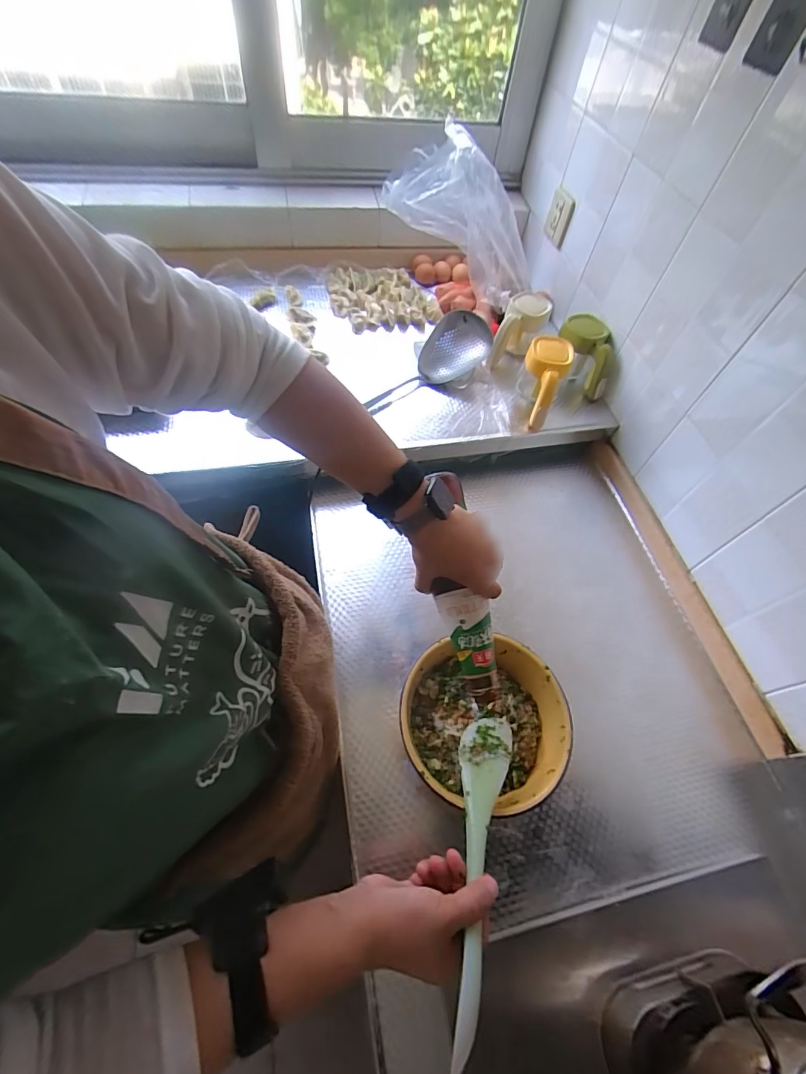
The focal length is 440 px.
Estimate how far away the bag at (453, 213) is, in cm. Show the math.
Opposite edges: (405, 167), (528, 291)
Physical span ≈ 34.7 cm
Span in the image = √((528 - 405)² + (291 - 167)²) = 175 px
Distance = focal length × physical span / span in the image = 440 × 34.7 / 175 = 87.2 cm
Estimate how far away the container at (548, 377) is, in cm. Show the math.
Opposite edges: (569, 342), (526, 430)
Physical span ≈ 18.0 cm
Span in the image = √((569 - 526)² + (430 - 342)²) = 98 px
Distance = focal length × physical span / span in the image = 440 × 18.0 / 98 = 80.8 cm
